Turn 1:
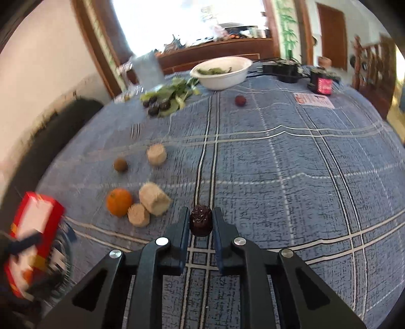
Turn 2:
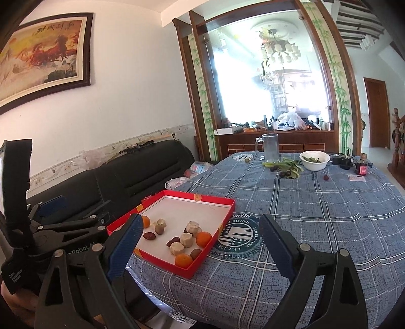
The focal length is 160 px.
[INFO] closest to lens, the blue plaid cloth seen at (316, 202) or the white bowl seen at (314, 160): blue plaid cloth
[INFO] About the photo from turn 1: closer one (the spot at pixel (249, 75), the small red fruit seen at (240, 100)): small red fruit seen at (240, 100)
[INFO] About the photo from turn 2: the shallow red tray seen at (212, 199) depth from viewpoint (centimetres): 46.3
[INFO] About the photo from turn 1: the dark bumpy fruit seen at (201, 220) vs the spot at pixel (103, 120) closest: dark bumpy fruit seen at (201, 220)
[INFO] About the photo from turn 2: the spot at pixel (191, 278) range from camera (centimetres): 22.6
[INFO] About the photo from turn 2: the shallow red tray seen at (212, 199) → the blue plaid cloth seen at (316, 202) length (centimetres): 31.8
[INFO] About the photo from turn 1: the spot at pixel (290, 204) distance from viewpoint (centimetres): 12.5
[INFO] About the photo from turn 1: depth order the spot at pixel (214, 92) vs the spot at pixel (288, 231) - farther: spot at pixel (214, 92)
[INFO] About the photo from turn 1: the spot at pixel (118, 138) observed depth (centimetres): 29.8
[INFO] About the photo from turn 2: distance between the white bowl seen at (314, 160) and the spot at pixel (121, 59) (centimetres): 175.1
